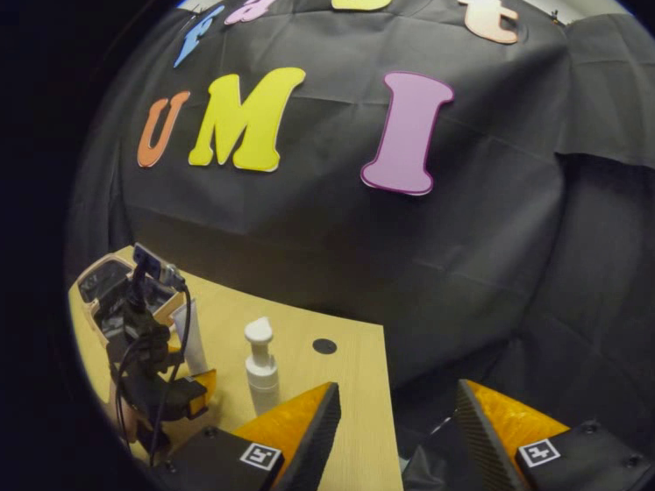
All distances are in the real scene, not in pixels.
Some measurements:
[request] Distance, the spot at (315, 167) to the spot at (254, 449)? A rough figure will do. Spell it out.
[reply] sixty-six centimetres
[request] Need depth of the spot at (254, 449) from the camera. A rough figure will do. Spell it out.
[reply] six centimetres
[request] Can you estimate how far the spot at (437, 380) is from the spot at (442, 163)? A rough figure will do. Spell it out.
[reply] seventy-two centimetres
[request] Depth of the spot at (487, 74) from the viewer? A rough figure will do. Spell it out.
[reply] fifty-two centimetres
